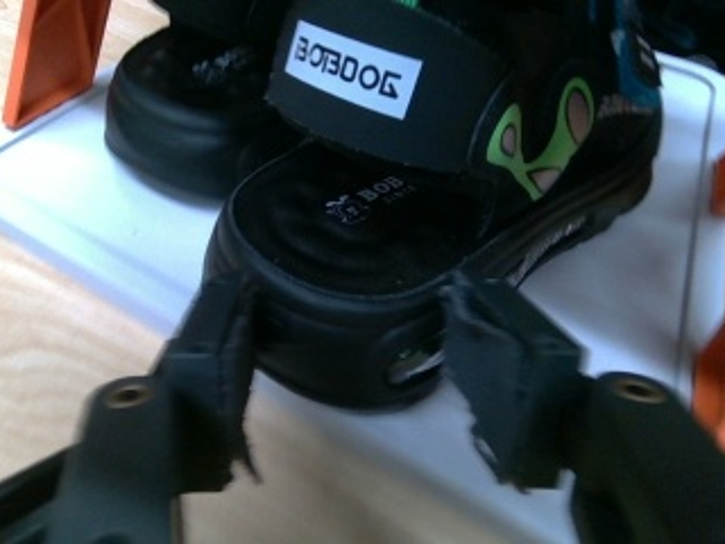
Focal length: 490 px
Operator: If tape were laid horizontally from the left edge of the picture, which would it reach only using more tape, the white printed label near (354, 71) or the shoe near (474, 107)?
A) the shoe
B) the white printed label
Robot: A
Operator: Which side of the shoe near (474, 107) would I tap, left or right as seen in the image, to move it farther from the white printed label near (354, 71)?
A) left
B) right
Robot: A
